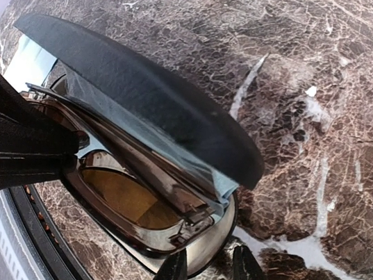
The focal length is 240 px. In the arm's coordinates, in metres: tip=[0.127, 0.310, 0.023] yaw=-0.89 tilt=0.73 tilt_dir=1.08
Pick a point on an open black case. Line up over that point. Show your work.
Open black case: pixel (153, 93)
Going straight down, the gripper lands at: (218, 249)
Offset right in the image ~ 0.006 m (measured in the arm's xy plane; from this camera angle, the point appears left of the landing spot)
Offset up in the image ~ 0.050 m
Image right, in the arm's axes = (cos(yaw), sin(yaw)) = (cos(-0.89), sin(-0.89)) = (0.629, -0.777)
Image up, in the arm's axes = (-sin(yaw), cos(yaw)) = (0.777, 0.629)
Move = offset right * image right + offset up * image up = 0.006 * (0.629, -0.777) + 0.050 * (0.777, 0.629) = (0.043, 0.027) m
Goal = tip + move = (0.127, 0.310) + (0.043, 0.027) = (0.170, 0.337) m
Length of the move = sqrt(0.043**2 + 0.027**2) = 0.051 m
Already lined up (within 0.02 m)? 0.051 >= 0.02, so no
